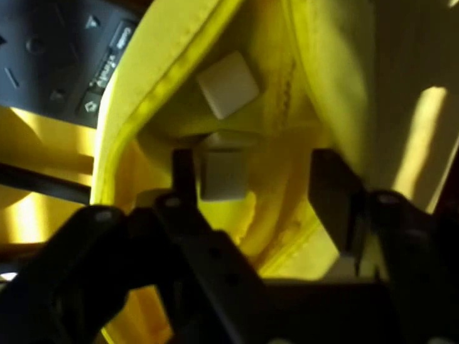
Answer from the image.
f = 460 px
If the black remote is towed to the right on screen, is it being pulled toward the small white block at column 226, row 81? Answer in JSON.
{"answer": "yes"}
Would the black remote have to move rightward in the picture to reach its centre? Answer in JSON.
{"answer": "yes"}
